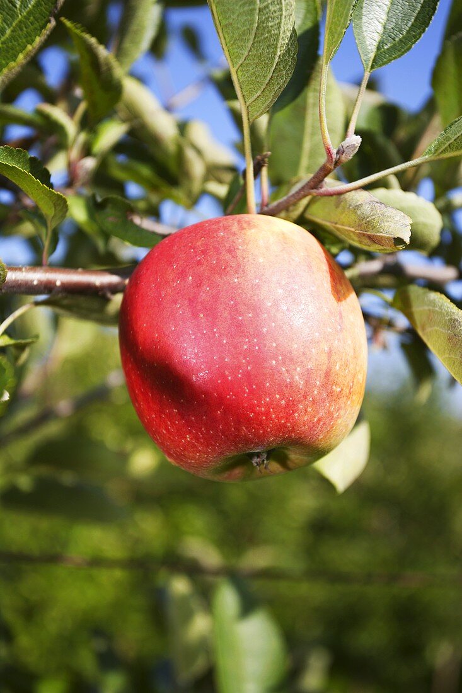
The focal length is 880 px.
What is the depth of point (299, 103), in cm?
32.3
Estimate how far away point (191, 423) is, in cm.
26.5
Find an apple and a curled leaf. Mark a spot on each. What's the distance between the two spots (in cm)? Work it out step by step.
Apple: pixel (242, 347), depth ≈ 25.6 cm
Curled leaf: pixel (360, 220), depth ≈ 26.0 cm
Offset across the image ≈ 5.1 cm
Depth offset = 26.0 − 25.6 = 0.4 cm
Straight-line distance = √(offset across the image² + depth offset²) = √(5.1² + 0.4²) = 5.1 cm
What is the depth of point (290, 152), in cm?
34.1
